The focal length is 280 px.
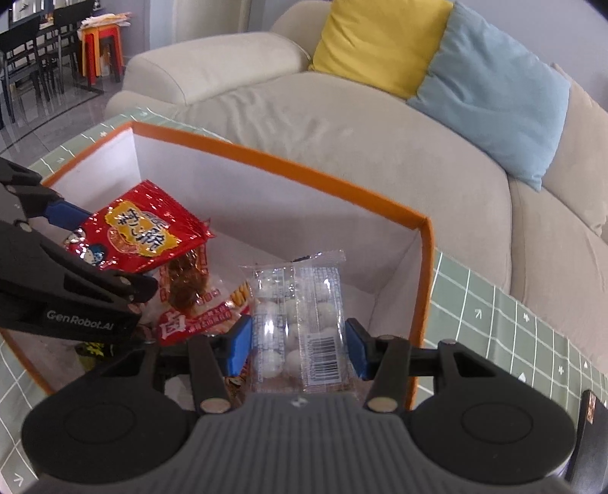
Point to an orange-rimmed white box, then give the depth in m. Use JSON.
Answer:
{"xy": [288, 167], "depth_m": 0.206}

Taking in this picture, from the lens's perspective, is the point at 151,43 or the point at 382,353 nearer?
the point at 382,353

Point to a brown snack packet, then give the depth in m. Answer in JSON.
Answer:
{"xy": [189, 281], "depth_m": 0.213}

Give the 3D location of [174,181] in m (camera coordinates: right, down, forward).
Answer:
(-0.124, -0.075, 0.258)

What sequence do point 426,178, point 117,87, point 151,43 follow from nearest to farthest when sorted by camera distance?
point 426,178
point 151,43
point 117,87

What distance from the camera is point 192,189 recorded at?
25.7 cm

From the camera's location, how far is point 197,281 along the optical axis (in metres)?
0.214

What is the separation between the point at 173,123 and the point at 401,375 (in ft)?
1.730

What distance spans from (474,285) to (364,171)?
0.232 meters

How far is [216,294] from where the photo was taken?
0.208 meters

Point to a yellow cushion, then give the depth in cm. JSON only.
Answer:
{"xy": [380, 41], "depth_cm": 64.0}

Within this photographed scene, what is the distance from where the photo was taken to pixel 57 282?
0.257 feet

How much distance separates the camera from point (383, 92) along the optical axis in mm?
698

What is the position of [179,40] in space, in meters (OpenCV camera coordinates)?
(-0.932, -1.684, 1.590)

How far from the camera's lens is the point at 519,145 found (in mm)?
520

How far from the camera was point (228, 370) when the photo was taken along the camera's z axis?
91mm

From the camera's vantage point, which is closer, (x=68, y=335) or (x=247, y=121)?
(x=68, y=335)

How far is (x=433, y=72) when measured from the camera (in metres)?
0.602

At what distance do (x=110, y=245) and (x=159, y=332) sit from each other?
0.249 ft

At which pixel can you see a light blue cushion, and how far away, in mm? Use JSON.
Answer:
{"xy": [490, 91], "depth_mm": 517}

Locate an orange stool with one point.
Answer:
[97, 32]

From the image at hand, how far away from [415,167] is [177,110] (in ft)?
1.611
